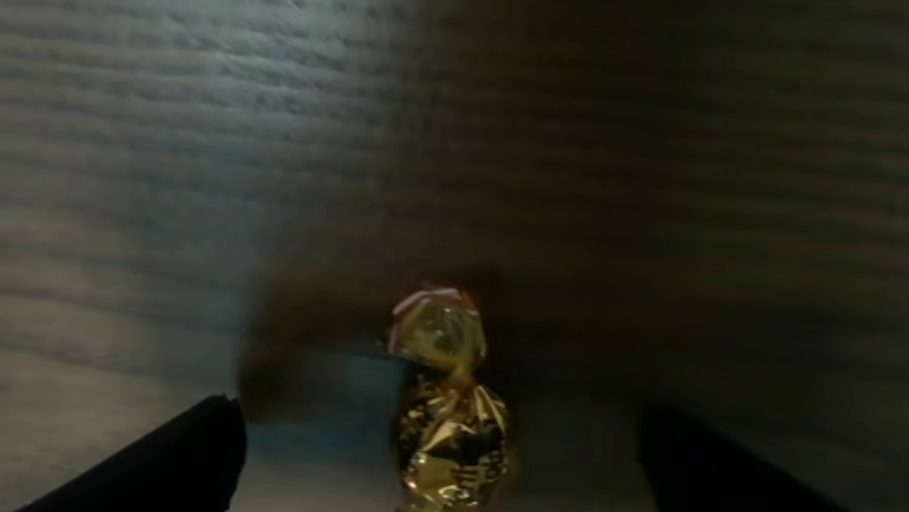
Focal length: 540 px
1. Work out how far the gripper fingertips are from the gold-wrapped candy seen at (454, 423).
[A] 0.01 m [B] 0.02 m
A
